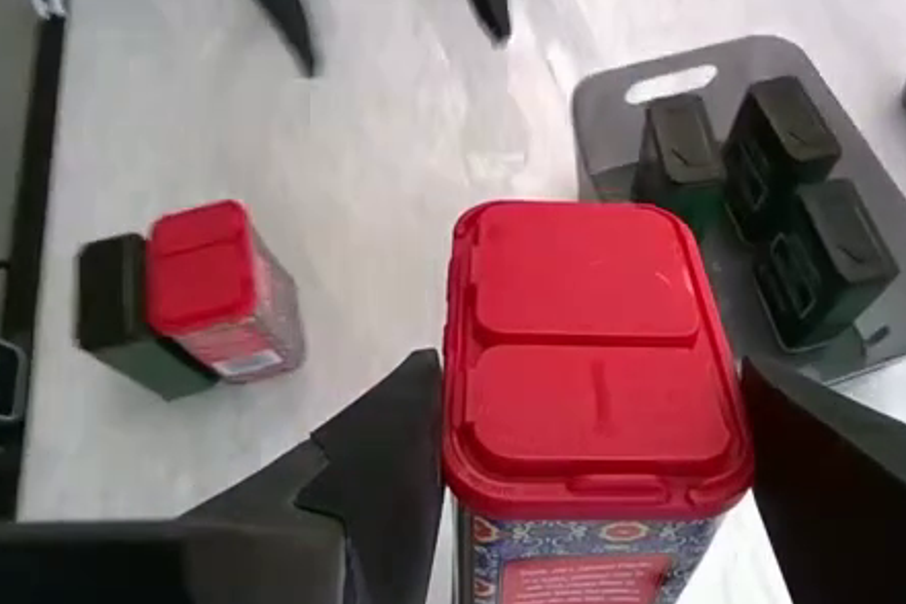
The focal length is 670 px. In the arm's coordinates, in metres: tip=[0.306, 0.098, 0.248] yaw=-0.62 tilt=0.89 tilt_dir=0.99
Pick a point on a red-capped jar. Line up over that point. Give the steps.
Red-capped jar: pixel (590, 379)
Going straight down, the gripper lands at: (595, 381)
Offset right in the image ≈ -0.002 m
Offset up in the image ≈ -0.005 m
Image right, in the arm's axes = (cos(yaw), sin(yaw)) = (cos(-0.62), sin(-0.62)) = (0.814, -0.581)
Image up, in the arm's axes = (-sin(yaw), cos(yaw)) = (0.581, 0.814)
Move = offset right · image right + offset up · image up = -0.002 · (0.814, -0.581) + (-0.005) · (0.581, 0.814) = (-0.005, -0.003) m
New position = tip + move = (0.306, 0.098) + (-0.005, -0.003) = (0.301, 0.095) m
Length of the move = √((-0.005)² + (-0.003)²) = 0.006 m
Lined up before moving (within 0.02 m)? 0.006 < 0.02, so yes
